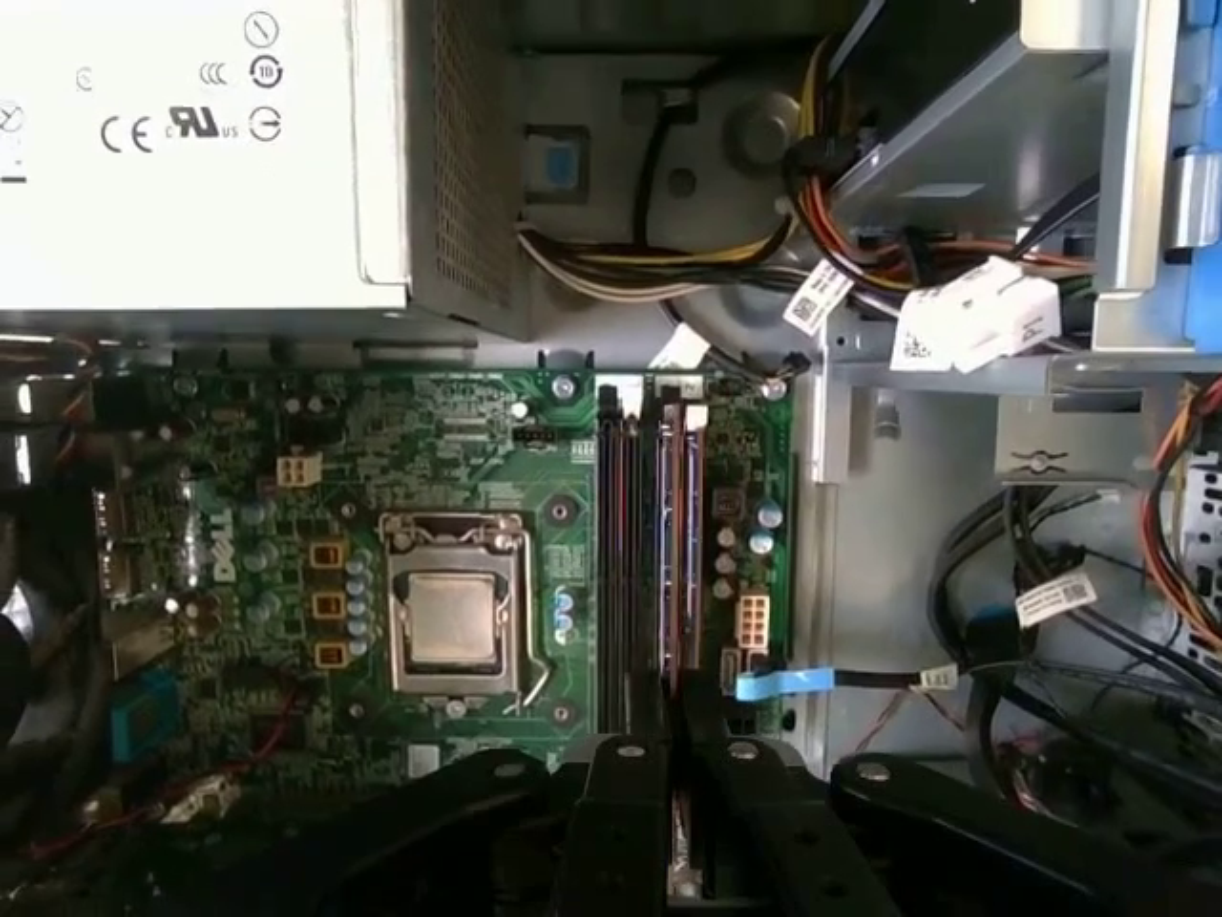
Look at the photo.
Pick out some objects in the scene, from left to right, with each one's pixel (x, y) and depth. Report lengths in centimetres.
- silver power supply unit: [279, 159]; 11.5 cm
- green motherboard: [365, 579]; 26.8 cm
- silver CPU processor: [463, 610]; 26.6 cm
- multicolored wire bundle: [636, 272]; 25.4 cm
- black cable bundle: [1009, 514]; 25.7 cm
- multicolored wire bundle: [1165, 570]; 23.6 cm

